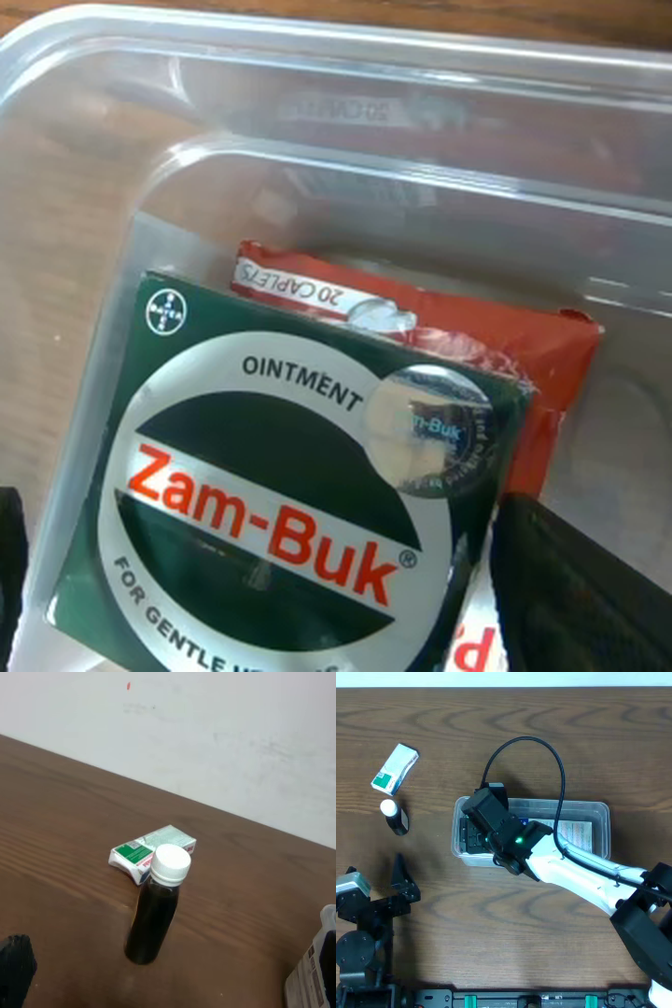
Measured sideways from the fingers, the position of the glossy green zam-buk ointment pack at pixel (286,509) is 4 mm to the right.
The vertical component of the glossy green zam-buk ointment pack at pixel (286,509)'s offset from the gripper axis, in the wrist image, is 4 mm up.
